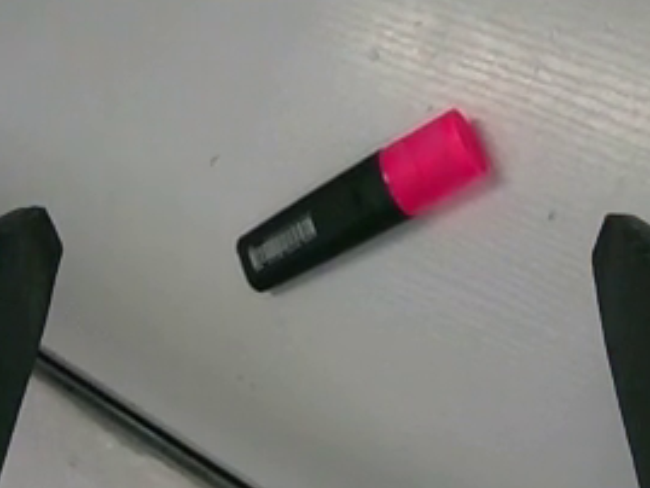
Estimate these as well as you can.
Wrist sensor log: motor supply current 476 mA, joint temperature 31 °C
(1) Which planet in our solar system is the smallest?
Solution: Mercury is the smallest planet in our solar system.
(2) Checking: how far is the pink highlighter near (x=363, y=199) from the counter near (x=49, y=20) (cm)? Digits only.
Solution: 20.5
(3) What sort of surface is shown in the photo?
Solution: A pale, whitish-grey flat surface
(4) Report the depth value at the point at (x=170, y=320). I need it in cm. Digits only.
Solution: 40.3
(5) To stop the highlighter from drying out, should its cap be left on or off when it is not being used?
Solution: On
(6) From this vantage point, how far off is the point at (x=90, y=363) (cm)? Digits only.
Solution: 42.7
(7) Does the counter near (x=49, y=20) appear closer to the camera than the pink highlighter near (x=363, y=199) in this picture? (Y/N)
Solution: N
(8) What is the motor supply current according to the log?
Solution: 476 mA
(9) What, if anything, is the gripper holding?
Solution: The gripper is not holding anything.
